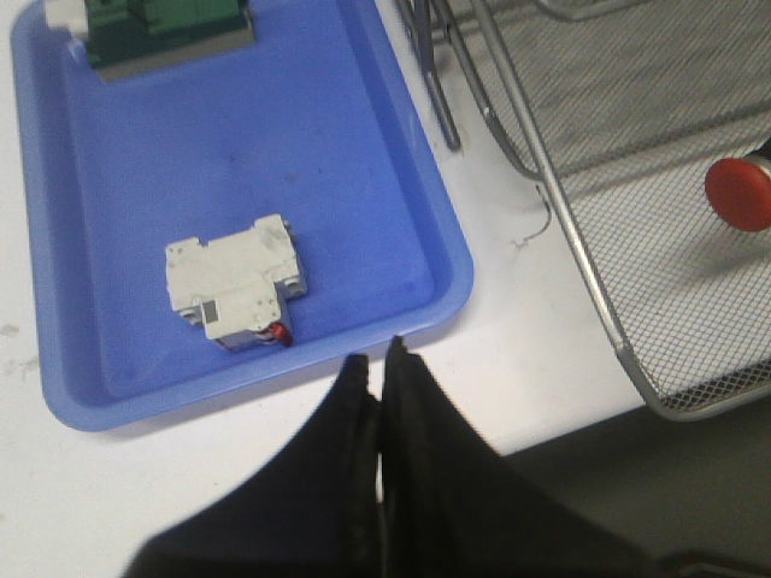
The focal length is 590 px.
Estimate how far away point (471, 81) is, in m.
0.348
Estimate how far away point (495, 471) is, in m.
0.076
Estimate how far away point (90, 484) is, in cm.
34.5
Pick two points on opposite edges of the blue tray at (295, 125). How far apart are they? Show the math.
Actual size ≈ 26.2 cm
Edge pixels: (29, 219), (441, 182)
Size in pixels = √((441 − 29)² + (219 − 182)²) = 414 px
